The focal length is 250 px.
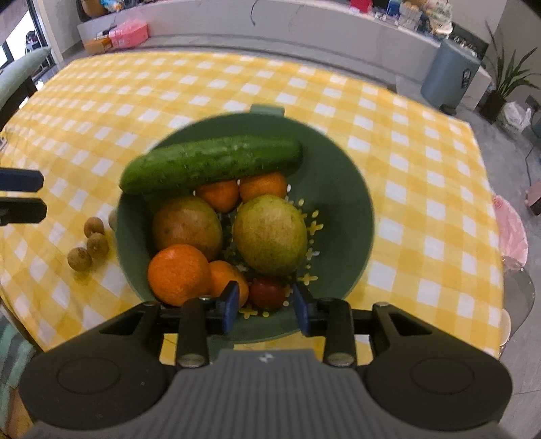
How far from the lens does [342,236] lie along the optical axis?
0.207 m

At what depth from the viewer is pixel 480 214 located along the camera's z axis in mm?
273

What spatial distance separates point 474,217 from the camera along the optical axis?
0.271 meters

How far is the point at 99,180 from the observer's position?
0.925ft

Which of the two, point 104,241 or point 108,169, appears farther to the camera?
point 108,169

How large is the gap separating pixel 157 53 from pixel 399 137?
0.553 meters

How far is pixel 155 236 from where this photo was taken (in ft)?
0.637

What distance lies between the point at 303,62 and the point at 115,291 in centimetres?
144.1

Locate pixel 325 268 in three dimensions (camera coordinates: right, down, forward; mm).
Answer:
(51, 35, 216)

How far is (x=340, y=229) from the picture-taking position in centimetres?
21.1

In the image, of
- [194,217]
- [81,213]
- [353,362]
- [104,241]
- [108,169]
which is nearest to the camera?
[353,362]

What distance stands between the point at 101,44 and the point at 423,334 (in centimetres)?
244.3

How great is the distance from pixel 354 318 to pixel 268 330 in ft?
0.218

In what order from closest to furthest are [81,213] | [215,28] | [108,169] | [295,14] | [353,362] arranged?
1. [353,362]
2. [81,213]
3. [108,169]
4. [295,14]
5. [215,28]

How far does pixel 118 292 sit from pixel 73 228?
0.116 m

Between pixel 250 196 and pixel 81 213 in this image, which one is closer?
pixel 250 196

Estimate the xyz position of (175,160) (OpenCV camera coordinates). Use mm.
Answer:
(-67, -50, 175)

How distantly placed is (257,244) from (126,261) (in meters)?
0.098

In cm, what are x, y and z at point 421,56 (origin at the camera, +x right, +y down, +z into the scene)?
(91.7, -101.8, 103.2)

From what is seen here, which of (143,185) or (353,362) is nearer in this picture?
(353,362)

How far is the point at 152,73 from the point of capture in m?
0.406

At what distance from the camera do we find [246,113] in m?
0.221

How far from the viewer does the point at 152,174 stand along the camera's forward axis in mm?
170
